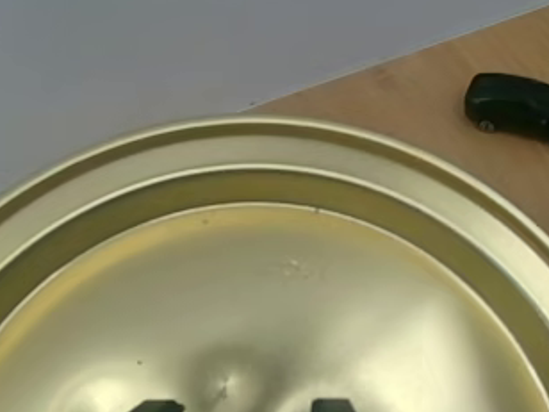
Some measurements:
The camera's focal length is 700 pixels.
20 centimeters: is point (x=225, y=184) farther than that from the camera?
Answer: nope
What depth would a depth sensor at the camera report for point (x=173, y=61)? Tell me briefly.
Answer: Roughly 35.5 centimeters from the viewpoint.
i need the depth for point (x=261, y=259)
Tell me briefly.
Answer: About 15.8 centimeters from the camera.
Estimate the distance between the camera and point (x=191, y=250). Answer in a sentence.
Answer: I'd say 16.0 centimeters.
